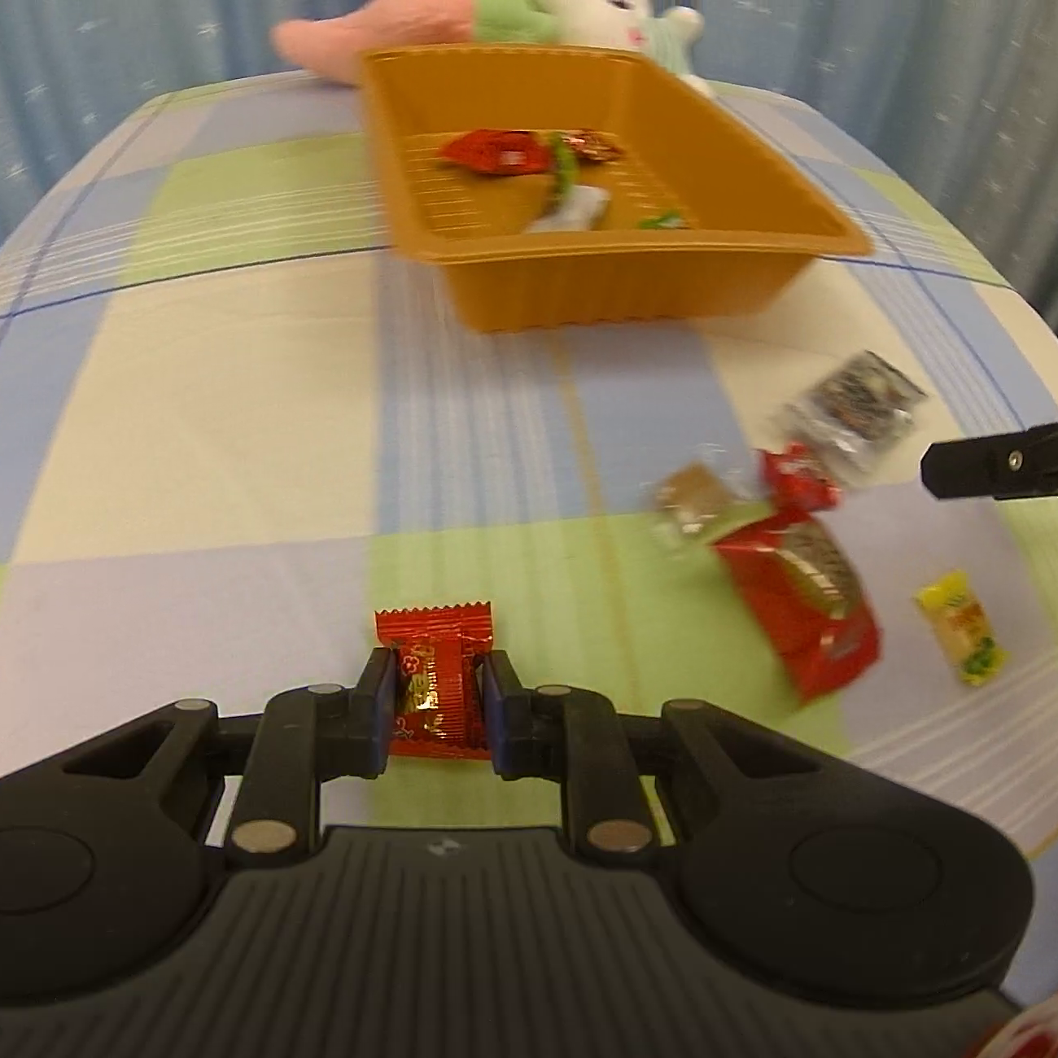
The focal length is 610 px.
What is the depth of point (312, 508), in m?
0.208
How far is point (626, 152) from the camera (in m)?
0.359
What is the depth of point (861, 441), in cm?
19.9
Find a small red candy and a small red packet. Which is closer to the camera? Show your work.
Small red candy: pixel (799, 483), depth ~ 19.0 cm
Small red packet: pixel (438, 644), depth ~ 15.5 cm
Comparison: 15.5 < 19.0
Answer: small red packet
